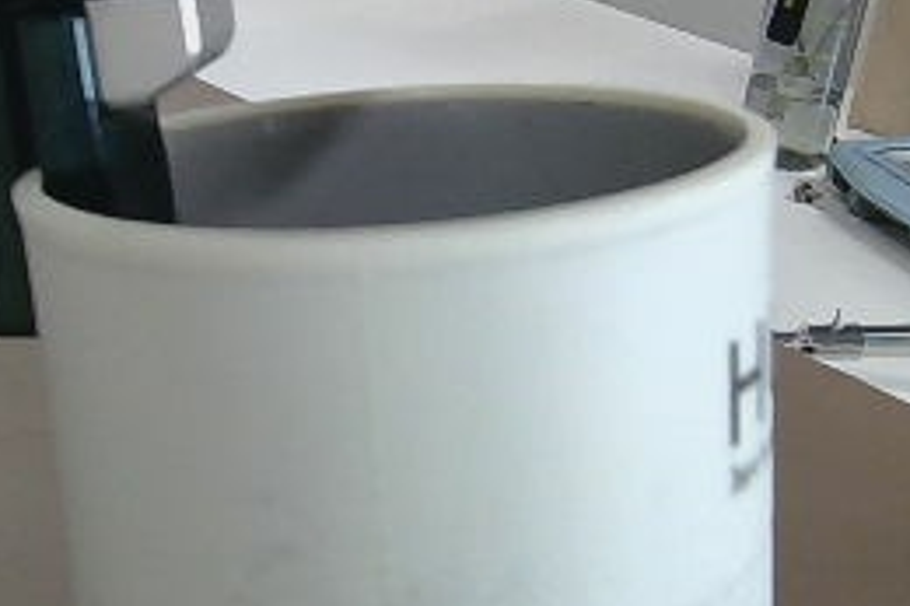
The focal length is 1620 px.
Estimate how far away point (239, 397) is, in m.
0.157
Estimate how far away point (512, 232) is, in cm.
15.1
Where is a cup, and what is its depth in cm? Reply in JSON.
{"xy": [414, 544], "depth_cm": 15.7}
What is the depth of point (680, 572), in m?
0.163
